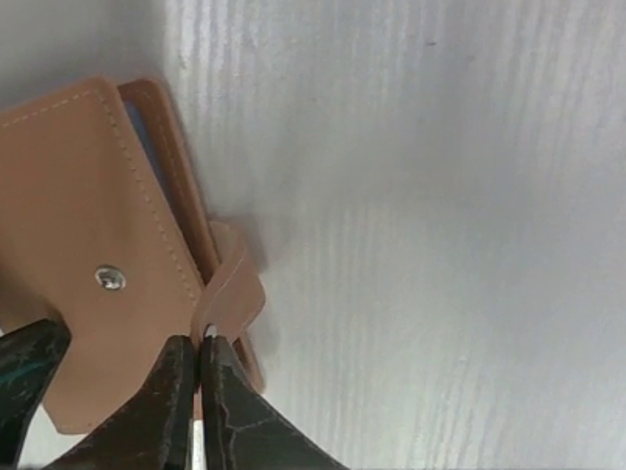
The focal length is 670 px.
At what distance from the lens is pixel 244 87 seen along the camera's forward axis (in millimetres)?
166

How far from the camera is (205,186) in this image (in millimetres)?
179

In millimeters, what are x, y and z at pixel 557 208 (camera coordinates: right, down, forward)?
(56, -6, 168)

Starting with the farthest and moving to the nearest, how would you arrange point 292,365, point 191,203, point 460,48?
point 292,365, point 191,203, point 460,48

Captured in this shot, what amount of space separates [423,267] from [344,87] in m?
0.051

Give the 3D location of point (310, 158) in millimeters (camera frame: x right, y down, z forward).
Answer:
(-1, -19, 172)

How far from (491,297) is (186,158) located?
87 mm

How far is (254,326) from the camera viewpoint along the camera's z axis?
197mm

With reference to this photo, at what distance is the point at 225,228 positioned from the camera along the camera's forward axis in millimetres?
182

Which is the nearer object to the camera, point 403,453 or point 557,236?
point 557,236

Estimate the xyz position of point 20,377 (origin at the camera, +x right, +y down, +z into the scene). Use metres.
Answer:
(-0.081, 0.040, 0.174)

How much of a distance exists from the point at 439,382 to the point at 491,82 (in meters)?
0.085

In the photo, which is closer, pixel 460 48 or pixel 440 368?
pixel 460 48

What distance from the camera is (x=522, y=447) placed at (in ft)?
0.664

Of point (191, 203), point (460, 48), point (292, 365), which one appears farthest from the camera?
point (292, 365)

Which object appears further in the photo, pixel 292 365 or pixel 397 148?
pixel 292 365

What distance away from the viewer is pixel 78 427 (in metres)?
0.212

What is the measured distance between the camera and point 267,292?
19.2 cm

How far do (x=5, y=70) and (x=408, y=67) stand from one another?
0.342ft

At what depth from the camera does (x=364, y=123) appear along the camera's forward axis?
0.543 ft

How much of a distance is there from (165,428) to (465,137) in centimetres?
10.5

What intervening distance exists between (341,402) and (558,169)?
9.1 cm

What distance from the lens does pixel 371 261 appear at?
0.597 ft
